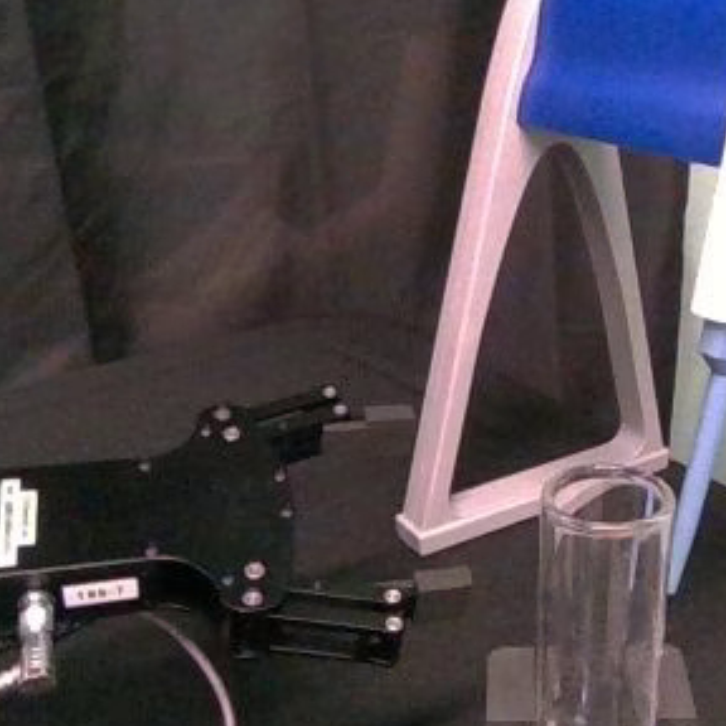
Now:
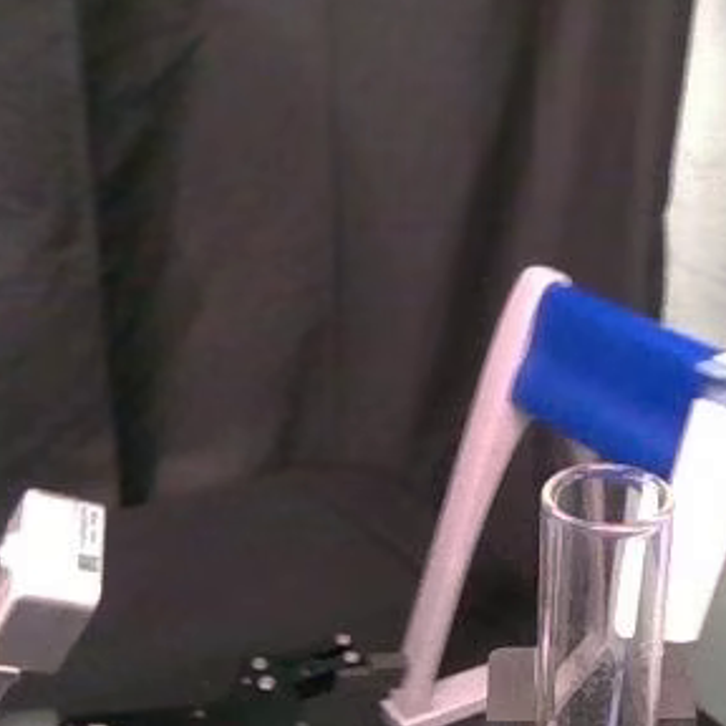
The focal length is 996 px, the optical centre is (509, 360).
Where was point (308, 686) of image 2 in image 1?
[287, 443]
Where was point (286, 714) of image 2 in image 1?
[258, 466]
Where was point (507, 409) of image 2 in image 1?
[513, 134]
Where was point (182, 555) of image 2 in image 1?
[163, 401]
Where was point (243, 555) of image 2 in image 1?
[232, 397]
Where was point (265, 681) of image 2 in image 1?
[231, 433]
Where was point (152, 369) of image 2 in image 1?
[115, 202]
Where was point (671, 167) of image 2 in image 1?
out of view
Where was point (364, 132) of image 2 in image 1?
out of view
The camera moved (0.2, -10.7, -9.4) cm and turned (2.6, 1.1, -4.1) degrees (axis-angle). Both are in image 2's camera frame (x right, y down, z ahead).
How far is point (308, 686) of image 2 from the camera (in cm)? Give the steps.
In image 1: (287, 443)
Lens distortion: small
Corrected for the turn = (287, 443) rotated by (-2.6, -1.1, 4.1) degrees = (259, 472)
Shift in y = 472 - 686 = -214 px
Pixels from centre = 472 - 360 = 112 px
Depth = (focal length · move down - pixels from centre · move ahead) / shift = (996 · (-10.7) - 112 · (-9.4)) / (-214) = (-10657.2 - (-1052.8)) / (-214) = -9604.4 / (-214) = 44.9 cm
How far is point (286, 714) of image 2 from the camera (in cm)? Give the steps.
In image 1: (258, 466)
Lens distortion: small
Corrected for the turn = (258, 466) rotated by (-2.6, -1.1, 4.1) degrees = (227, 493)
Shift in y = 493 - 714 = -221 px
Pixels from centre = 493 - 360 = 133 px
Depth = (focal length · move down - pixels from centre · move ahead) / shift = (996 · (-10.7) - 133 · (-9.4)) / (-221) = (-10657.2 - (-1250.2)) / (-221) = -9407 / (-221) = 42.6 cm
